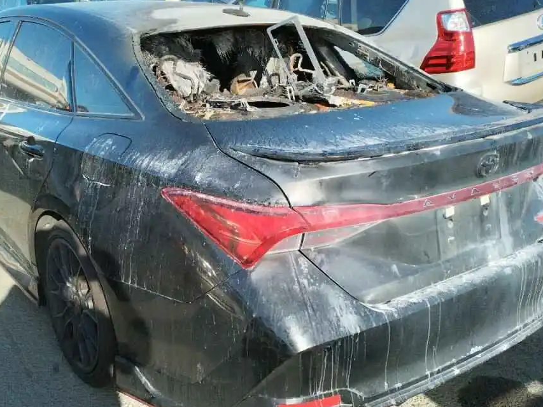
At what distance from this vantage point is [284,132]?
221 cm

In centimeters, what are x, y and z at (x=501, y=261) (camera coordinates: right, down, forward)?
(83, 21, 235)

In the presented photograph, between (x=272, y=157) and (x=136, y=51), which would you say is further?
(x=136, y=51)

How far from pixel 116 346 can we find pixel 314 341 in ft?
3.21

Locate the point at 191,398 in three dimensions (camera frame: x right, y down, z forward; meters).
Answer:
(-0.27, 0.66, 2.11)

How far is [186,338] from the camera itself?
2.05 meters

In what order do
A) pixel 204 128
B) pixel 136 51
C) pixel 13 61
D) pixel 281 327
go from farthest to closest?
1. pixel 13 61
2. pixel 136 51
3. pixel 204 128
4. pixel 281 327

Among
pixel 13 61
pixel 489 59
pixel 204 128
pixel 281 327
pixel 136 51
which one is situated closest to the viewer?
pixel 281 327

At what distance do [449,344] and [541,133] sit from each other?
2.92 feet

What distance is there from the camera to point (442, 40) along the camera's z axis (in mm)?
5183

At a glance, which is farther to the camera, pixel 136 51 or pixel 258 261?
pixel 136 51

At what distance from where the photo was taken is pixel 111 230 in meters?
2.32

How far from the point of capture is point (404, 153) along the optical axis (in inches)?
79.6

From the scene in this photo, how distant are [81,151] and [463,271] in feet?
5.06

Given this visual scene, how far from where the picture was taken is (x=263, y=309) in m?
1.84

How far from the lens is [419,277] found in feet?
6.90

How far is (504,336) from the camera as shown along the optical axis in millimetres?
2379

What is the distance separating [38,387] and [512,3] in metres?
4.68

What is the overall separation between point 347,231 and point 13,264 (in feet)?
7.12

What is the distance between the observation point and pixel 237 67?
3644 mm

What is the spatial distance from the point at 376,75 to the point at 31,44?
1.89 m

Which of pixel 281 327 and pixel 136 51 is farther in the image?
pixel 136 51

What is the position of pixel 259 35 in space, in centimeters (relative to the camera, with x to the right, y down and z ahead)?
(-7, -93, 354)
